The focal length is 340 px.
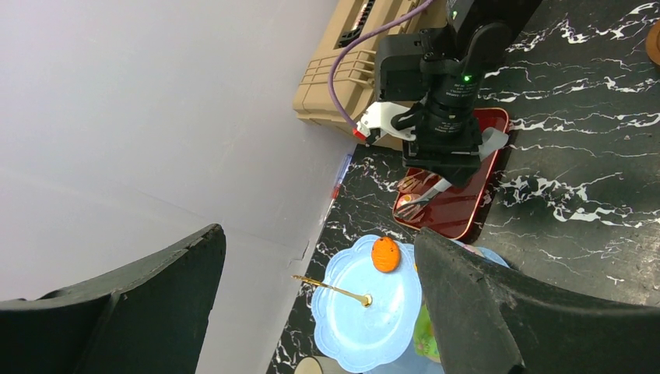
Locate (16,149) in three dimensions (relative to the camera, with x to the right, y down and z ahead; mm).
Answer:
(-513, -67, 554)

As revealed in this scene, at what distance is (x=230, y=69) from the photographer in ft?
2.333

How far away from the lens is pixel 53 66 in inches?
22.23

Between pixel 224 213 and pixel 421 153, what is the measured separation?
47.4 cm

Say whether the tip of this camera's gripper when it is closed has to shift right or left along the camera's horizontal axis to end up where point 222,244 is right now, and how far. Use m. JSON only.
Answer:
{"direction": "left", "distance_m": 0.042}

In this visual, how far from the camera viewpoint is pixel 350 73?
590mm

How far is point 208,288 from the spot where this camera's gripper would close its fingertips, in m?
0.051

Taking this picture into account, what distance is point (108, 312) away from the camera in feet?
0.225

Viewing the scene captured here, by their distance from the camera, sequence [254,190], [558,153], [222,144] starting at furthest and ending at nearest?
[254,190]
[222,144]
[558,153]

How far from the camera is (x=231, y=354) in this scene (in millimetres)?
795

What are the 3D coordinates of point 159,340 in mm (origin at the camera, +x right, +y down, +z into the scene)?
(-44, 41, 90)

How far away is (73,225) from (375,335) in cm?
57.6

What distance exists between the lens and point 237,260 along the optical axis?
0.776 metres

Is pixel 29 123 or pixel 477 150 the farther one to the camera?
pixel 29 123

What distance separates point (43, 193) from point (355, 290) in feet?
1.853

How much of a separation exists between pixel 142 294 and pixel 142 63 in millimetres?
679

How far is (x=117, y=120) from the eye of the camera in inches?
24.49

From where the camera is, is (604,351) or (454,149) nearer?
(604,351)

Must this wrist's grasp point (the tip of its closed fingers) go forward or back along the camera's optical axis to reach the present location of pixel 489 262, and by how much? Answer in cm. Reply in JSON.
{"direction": "back", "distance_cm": 5.2}

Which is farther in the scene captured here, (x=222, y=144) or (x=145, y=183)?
(x=222, y=144)

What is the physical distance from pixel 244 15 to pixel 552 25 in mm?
583

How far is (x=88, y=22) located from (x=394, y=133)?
56.8cm

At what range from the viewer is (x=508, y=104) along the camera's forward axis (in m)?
0.575

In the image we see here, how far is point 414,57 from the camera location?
1.135ft

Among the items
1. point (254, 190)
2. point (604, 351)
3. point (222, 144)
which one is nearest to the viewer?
point (604, 351)

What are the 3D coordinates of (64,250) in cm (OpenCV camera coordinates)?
(-47.3, 11.0, 60.5)

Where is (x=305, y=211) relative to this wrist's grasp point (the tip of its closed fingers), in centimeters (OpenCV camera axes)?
(-4.4, 3.6, 70.0)
